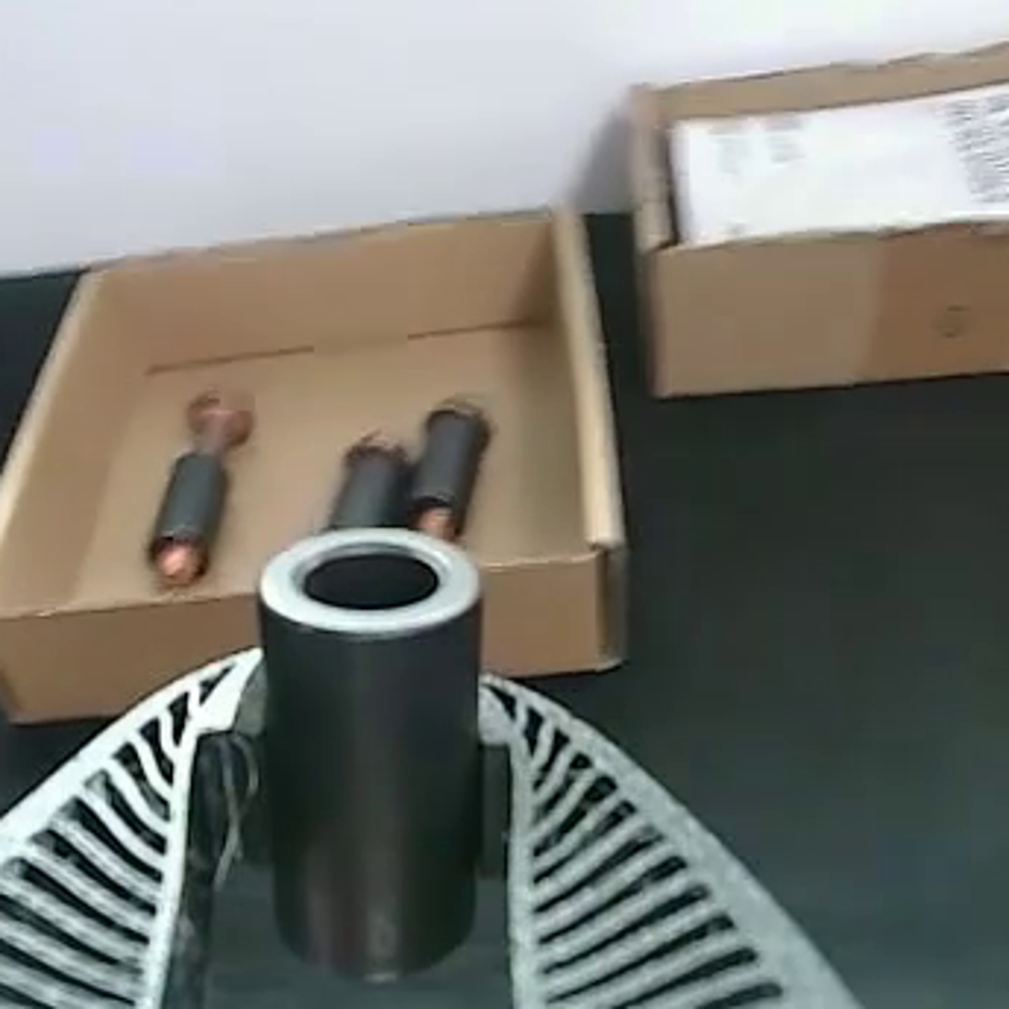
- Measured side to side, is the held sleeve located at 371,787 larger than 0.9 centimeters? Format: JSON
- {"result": true}
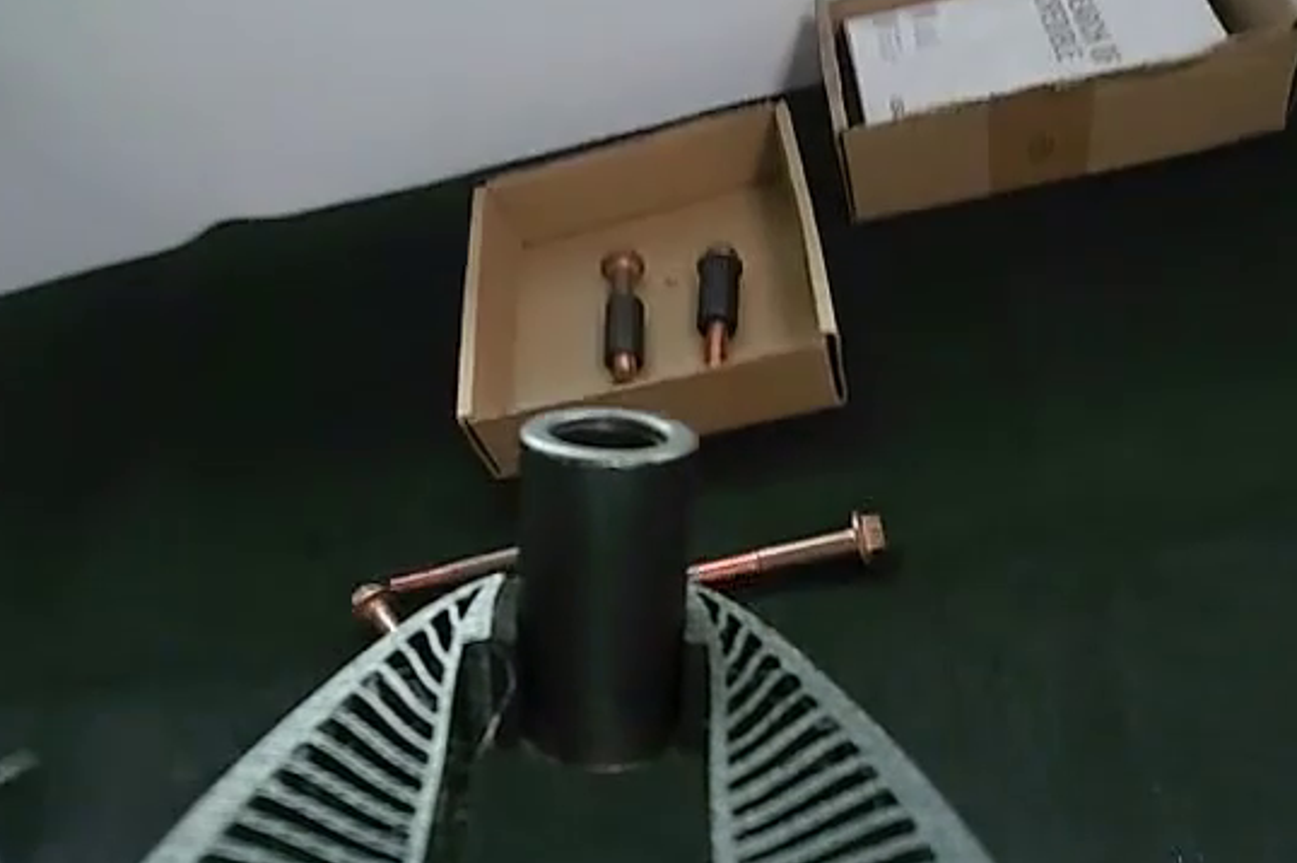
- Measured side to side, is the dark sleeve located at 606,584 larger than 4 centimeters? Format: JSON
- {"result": false}
